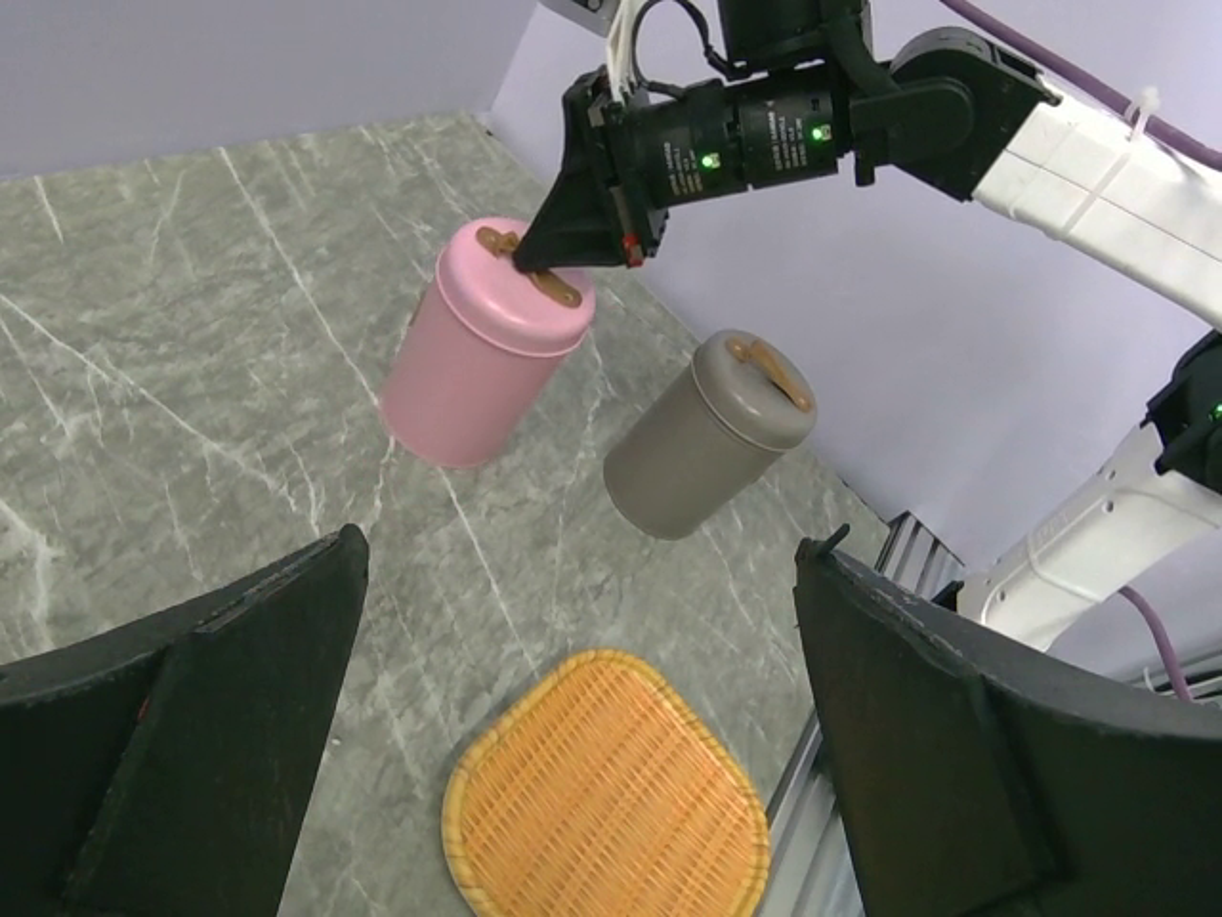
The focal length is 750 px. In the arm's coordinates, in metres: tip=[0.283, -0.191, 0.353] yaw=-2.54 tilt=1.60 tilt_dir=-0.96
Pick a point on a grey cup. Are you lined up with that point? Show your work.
Grey cup: pixel (705, 436)
Where the gripper would land, going straight down: (277, 885)
Offset right in the picture ≈ 0.203 m
Offset up in the picture ≈ 0.303 m
Picture right, in the arm's axes = (cos(yaw), sin(yaw)) = (cos(-2.54), sin(-2.54)) = (-0.824, -0.566)
Picture up, in the arm's axes = (-sin(yaw), cos(yaw)) = (0.566, -0.824)
Move = offset right × picture right + offset up × picture up = 0.203 × (-0.824, -0.566) + 0.303 × (0.566, -0.824) = (0.004, -0.365) m
Goal = tip + move = (0.283, -0.191) + (0.004, -0.365) = (0.287, -0.556) m
Distance to move = √(0.004² + (-0.365)²) = 0.365 m
Lined up (within 0.02 m)? 0.365 ≥ 0.02, so no
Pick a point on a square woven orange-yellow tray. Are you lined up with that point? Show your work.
Square woven orange-yellow tray: pixel (608, 791)
Where the gripper would land, going straight down: (277, 885)
Offset right in the picture ≈ 0.186 m
Offset up in the picture ≈ 0.075 m
Picture right, in the arm's axes = (cos(yaw), sin(yaw)) = (cos(-2.54), sin(-2.54)) = (-0.824, -0.566)
Picture up, in the arm's axes = (-sin(yaw), cos(yaw)) = (0.566, -0.824)
Move = offset right × picture right + offset up × picture up = 0.186 × (-0.824, -0.566) + 0.075 × (0.566, -0.824) = (-0.111, -0.167) m
Goal = tip + move = (0.283, -0.191) + (-0.111, -0.167) = (0.172, -0.358) m
Distance to move = √((-0.111)² + (-0.167)²) = 0.201 m
Lined up (within 0.02 m)? 0.201 ≥ 0.02, so no
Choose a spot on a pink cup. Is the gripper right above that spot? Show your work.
Pink cup: pixel (480, 344)
Where the gripper would land, going straight down: (277, 885)
Offset right in the picture ≈ 0.019 m
Offset up in the picture ≈ 0.289 m
Picture right, in the arm's axes = (cos(yaw), sin(yaw)) = (cos(-2.54), sin(-2.54)) = (-0.824, -0.566)
Picture up, in the arm's axes = (-sin(yaw), cos(yaw)) = (0.566, -0.824)
Move = offset right × picture right + offset up × picture up = 0.019 × (-0.824, -0.566) + 0.289 × (0.566, -0.824) = (0.148, -0.249) m
Goal = tip + move = (0.283, -0.191) + (0.148, -0.249) = (0.431, -0.440) m
Distance to move = √(0.148² + (-0.249)²) = 0.290 m
Lined up (within 0.02 m)? 0.290 ≥ 0.02, so no
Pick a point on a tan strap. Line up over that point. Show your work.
Tan strap: pixel (768, 369)
Where the gripper would land, going straight down: (277, 885)
Offset right in the picture ≈ 0.228 m
Offset up in the picture ≈ 0.341 m
Picture right, in the arm's axes = (cos(yaw), sin(yaw)) = (cos(-2.54), sin(-2.54)) = (-0.824, -0.566)
Picture up, in the arm's axes = (-sin(yaw), cos(yaw)) = (0.566, -0.824)
Move = offset right × picture right + offset up × picture up = 0.228 × (-0.824, -0.566) + 0.341 × (0.566, -0.824) = (0.005, -0.410) m
Goal = tip + move = (0.283, -0.191) + (0.005, -0.410) = (0.288, -0.601) m
Distance to move = √(0.005² + (-0.410)²) = 0.410 m
Lined up before the move (within 0.02 m)? 0.410 ≥ 0.02, so no
